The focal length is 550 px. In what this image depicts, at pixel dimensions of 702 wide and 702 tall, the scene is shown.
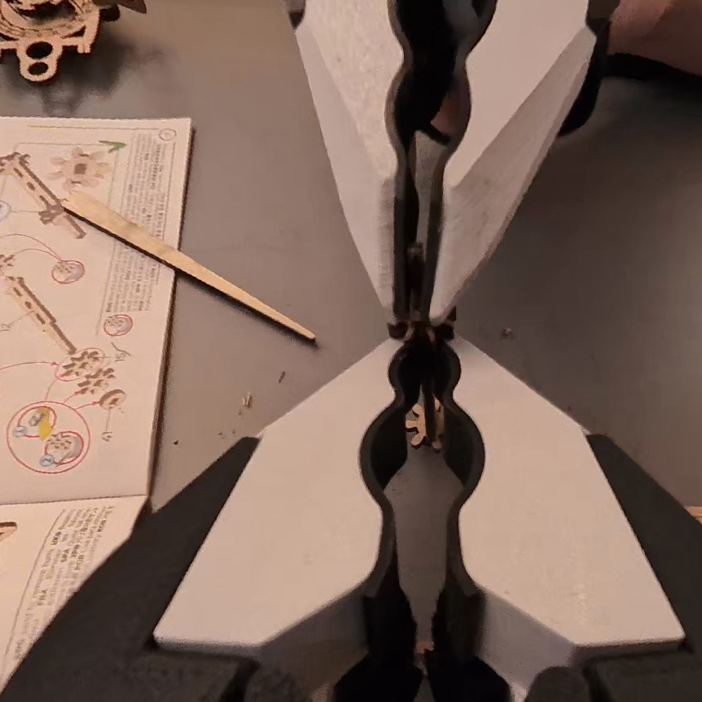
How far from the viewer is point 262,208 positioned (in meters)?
0.220

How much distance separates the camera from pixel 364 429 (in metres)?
0.097

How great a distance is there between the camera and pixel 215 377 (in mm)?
184

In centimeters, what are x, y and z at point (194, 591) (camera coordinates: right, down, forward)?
(-1.9, 3.1, 7.3)

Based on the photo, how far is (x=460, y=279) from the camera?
0.352 ft

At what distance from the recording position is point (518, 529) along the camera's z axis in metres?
0.074

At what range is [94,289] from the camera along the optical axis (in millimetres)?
200

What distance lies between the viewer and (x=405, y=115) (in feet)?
0.391

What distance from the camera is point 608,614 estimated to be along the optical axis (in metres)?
0.061

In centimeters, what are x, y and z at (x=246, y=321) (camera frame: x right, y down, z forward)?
(-3.3, -0.9, 19.5)

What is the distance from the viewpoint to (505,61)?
10.8 cm

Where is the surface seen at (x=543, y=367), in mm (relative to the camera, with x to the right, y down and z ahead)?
(68, 6, 184)
